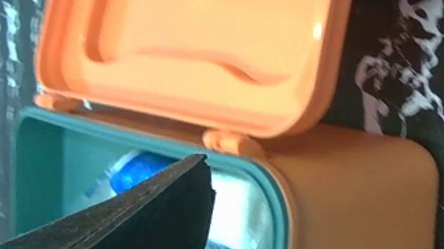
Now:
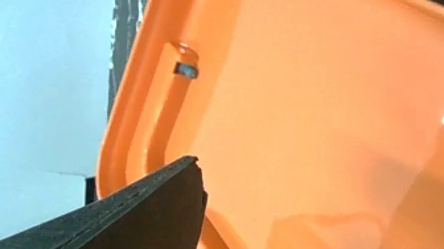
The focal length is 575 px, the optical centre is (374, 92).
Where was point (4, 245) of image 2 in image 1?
on the gripper
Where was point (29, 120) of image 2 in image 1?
out of view
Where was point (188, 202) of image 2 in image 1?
on the gripper
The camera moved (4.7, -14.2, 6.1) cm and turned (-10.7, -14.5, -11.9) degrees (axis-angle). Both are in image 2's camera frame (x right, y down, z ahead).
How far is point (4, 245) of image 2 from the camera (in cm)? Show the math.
Match in image 1: it moves with the camera, so can't triangulate
Depth by eye: about 8.7 cm
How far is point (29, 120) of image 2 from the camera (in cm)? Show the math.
Match in image 1: out of view, so can't triangulate
Depth by eye: about 67.9 cm
